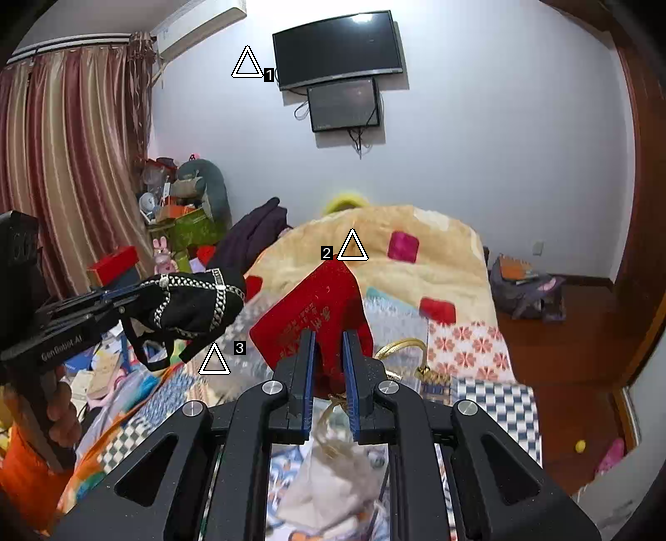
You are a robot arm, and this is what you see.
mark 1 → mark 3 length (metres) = 1.825
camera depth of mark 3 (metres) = 0.373
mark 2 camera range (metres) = 0.746
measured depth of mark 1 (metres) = 1.221
